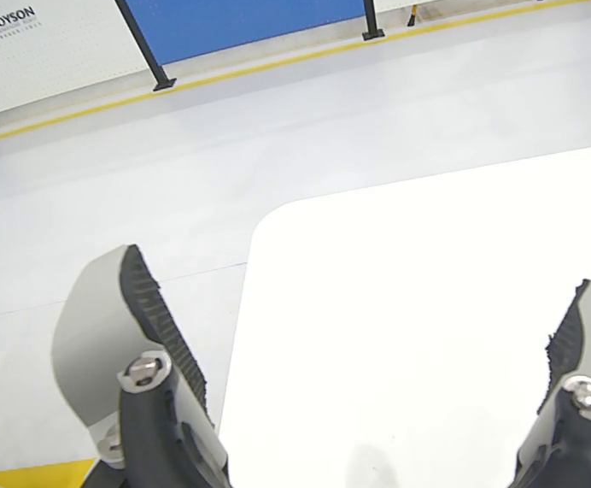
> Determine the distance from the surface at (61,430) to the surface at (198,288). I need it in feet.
1.8 ft
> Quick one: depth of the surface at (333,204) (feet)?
1.4 ft
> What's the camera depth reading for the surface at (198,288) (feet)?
4.7 ft
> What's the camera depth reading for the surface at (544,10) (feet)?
7.6 ft
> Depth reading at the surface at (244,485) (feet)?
0.9 ft
